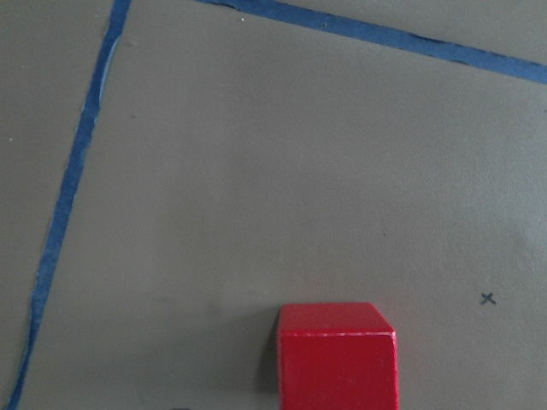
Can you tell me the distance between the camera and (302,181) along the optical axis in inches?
8.56

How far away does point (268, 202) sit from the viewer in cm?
21.8

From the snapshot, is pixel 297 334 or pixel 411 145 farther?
pixel 411 145

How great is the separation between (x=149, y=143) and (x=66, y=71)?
0.209ft

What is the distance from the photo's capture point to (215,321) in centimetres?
21.8

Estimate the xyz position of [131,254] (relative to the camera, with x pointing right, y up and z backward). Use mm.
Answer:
(-80, -29, -221)

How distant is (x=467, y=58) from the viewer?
212 mm

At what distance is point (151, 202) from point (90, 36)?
0.101 meters

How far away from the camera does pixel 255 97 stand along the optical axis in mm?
219

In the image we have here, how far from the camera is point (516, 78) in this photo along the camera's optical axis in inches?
8.36

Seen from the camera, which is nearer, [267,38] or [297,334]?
[297,334]

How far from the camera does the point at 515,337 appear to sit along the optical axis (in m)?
0.211

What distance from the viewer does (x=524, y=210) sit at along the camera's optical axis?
212mm

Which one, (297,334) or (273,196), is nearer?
(297,334)

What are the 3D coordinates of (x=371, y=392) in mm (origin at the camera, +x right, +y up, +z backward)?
(40, -78, -164)

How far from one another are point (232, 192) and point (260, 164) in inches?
0.87

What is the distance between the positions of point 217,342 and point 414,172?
143mm

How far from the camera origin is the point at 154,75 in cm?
22.1

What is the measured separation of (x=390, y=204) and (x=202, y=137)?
0.360ft

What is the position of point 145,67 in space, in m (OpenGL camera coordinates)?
(-0.072, 0.076, -0.222)

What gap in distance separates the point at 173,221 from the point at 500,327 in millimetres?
186
